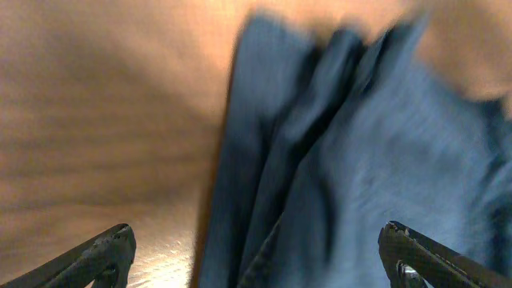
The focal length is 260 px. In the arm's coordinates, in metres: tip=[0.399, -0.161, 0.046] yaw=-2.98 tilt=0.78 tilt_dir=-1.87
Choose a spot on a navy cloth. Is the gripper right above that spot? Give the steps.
Navy cloth: pixel (376, 126)
Spot straight below the gripper: (217, 225)
Error right in the picture ≈ 0.119 m
Error up in the picture ≈ 0.070 m
Picture right, in the arm's axes = (cos(yaw), sin(yaw)) = (cos(-2.98), sin(-2.98)) = (-0.987, -0.161)
Picture up, in the arm's axes = (-sin(yaw), cos(yaw)) = (0.161, -0.987)
Move = error right × picture right + error up × picture up = 0.119 × (-0.987, -0.161) + 0.070 × (0.161, -0.987) = (-0.106, -0.088) m
Target = tip + move = (0.399, -0.161) + (-0.106, -0.088) = (0.293, -0.249) m
Length of the move = √((-0.106)² + (-0.088)²) = 0.138 m
Lined up (within 0.02 m)? 0.138 ≥ 0.02, so no
